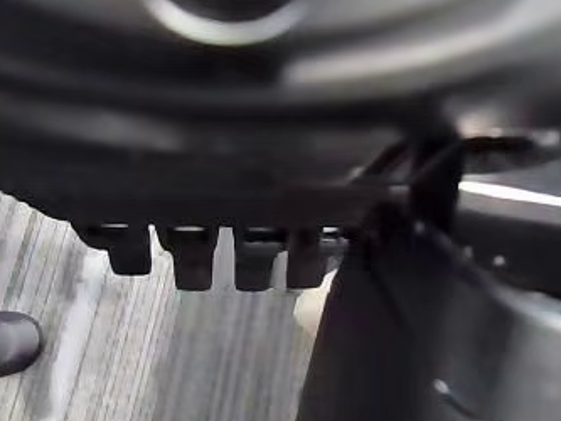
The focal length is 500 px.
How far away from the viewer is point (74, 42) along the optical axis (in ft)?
0.165

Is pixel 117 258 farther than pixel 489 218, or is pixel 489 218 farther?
pixel 117 258

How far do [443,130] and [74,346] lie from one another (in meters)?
0.588

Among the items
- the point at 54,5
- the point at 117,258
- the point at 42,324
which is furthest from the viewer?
the point at 42,324

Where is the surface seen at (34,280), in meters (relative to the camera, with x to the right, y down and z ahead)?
(-0.296, 0.082, 0.573)

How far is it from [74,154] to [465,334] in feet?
0.156

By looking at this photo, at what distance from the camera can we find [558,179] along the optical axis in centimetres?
5.8

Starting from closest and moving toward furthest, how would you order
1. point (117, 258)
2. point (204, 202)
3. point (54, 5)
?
point (54, 5)
point (204, 202)
point (117, 258)

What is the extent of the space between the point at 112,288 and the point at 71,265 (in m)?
0.057

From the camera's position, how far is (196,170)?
0.062m

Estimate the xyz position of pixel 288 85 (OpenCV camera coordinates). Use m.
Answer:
(0.001, -0.012, 0.053)

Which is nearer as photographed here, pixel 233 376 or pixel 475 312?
pixel 475 312

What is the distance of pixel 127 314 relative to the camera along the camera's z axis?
0.597m

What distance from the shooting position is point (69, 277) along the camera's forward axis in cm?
58.9

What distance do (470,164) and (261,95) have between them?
0.078 feet

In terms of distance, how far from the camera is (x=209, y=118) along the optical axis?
0.055 m

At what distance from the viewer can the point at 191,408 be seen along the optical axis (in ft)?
1.914

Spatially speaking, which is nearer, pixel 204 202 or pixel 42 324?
pixel 204 202

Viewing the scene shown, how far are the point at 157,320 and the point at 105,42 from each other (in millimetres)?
596

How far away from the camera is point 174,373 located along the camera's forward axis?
592 millimetres

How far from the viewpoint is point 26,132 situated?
55 millimetres

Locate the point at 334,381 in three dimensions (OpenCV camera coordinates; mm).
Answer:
(8, 24, 68)

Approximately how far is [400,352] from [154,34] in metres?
0.043
